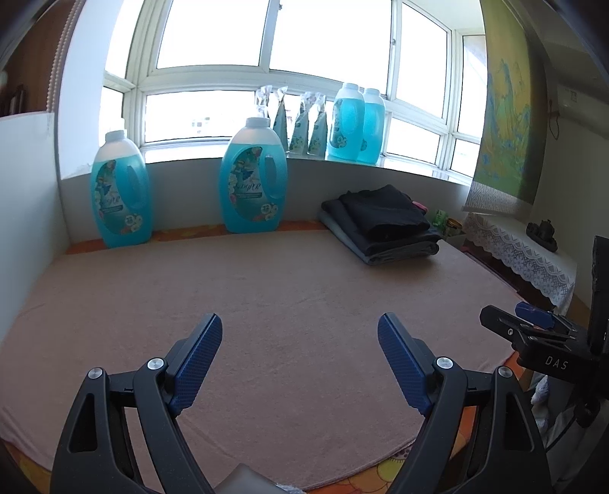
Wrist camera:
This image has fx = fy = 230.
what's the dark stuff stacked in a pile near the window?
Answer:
folded dark fabric
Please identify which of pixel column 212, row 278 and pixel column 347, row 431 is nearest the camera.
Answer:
Pixel column 347, row 431
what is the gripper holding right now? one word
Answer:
nothing
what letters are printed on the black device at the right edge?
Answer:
das
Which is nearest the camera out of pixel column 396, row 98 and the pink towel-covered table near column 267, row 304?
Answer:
The pink towel-covered table near column 267, row 304
